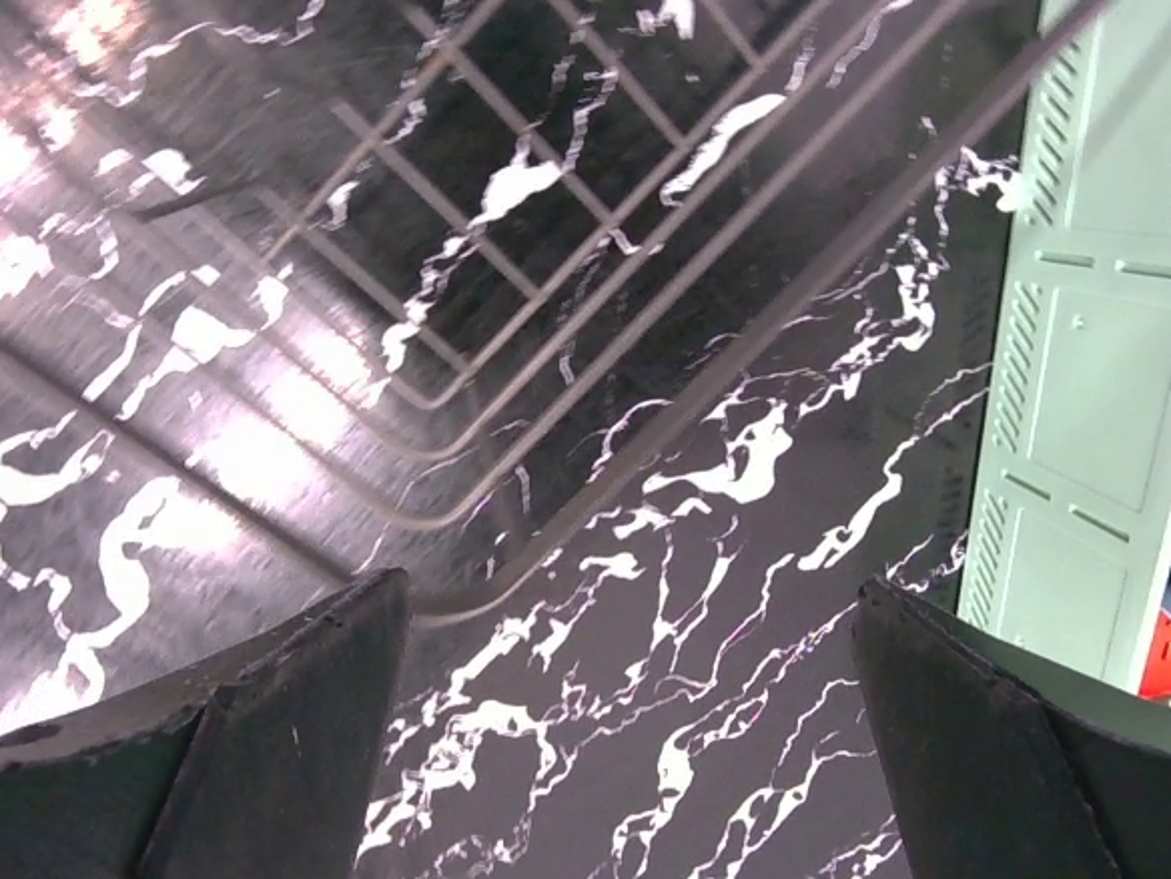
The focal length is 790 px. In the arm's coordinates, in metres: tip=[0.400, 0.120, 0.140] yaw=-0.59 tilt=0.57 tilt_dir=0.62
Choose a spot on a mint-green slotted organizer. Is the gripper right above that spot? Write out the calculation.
Mint-green slotted organizer: at (1133, 231)
Where the gripper would land: (542, 423)
Offset right in the picture: about 0.170 m
Offset up in the picture: about 0.062 m
Picture right, in the arm's axes = (cos(yaw), sin(yaw)) = (cos(-0.59), sin(-0.59)) = (0.831, -0.556)
Picture up, in the arm's axes = (-sin(yaw), cos(yaw)) = (0.556, 0.831)
Move = offset right * picture right + offset up * picture up = 0.170 * (0.831, -0.556) + 0.062 * (0.556, 0.831) = (0.176, -0.043) m
Goal = tip + move = (0.400, 0.120) + (0.176, -0.043) = (0.576, 0.077) m
Distance to move = sqrt(0.176^2 + (-0.043)^2) = 0.181 m
Lined up (within 0.02 m)? 0.181 >= 0.02, so no
